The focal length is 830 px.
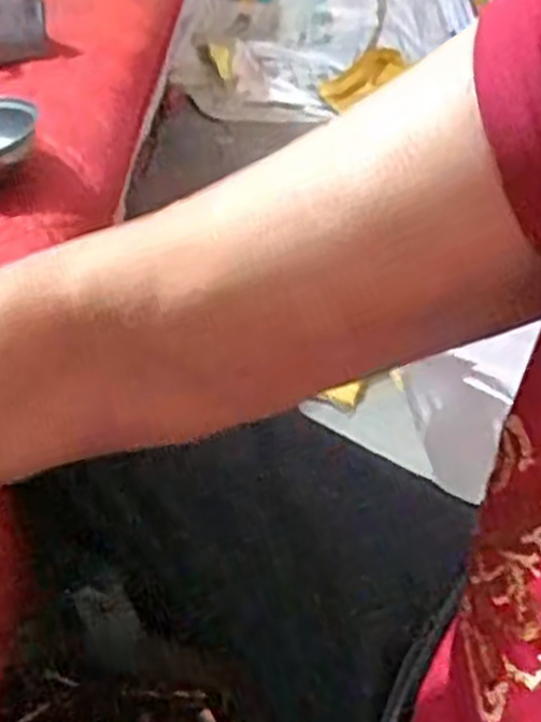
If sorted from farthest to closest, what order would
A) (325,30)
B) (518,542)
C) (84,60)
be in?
(325,30) > (84,60) > (518,542)

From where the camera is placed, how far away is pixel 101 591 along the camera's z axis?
717 millimetres

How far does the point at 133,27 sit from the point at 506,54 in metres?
1.279

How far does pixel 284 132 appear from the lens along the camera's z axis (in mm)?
2189

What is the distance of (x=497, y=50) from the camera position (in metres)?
0.229

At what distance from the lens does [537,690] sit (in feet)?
0.857

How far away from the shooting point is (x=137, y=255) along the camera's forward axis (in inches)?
10.96

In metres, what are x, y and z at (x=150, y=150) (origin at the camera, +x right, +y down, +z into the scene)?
(-0.288, -0.503, 1.939)

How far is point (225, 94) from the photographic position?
239.7cm

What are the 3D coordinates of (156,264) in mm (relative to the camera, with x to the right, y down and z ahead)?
(-38, -32, 273)

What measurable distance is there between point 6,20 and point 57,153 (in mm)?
337

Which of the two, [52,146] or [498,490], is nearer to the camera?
[498,490]

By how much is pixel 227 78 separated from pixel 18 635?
6.864 ft

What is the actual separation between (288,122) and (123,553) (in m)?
1.717

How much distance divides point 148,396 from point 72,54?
3.100 feet

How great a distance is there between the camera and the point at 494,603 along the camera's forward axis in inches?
10.96

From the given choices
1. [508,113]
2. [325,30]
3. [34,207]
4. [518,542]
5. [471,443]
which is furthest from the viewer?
[325,30]

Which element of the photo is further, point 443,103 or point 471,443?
point 471,443

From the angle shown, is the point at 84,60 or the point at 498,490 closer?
the point at 498,490

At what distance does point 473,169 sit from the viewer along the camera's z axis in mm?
250

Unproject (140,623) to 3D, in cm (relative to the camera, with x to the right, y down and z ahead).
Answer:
(-11.4, 22.5, 72.5)

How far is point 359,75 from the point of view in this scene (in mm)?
2356

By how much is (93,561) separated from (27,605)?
0.064 metres
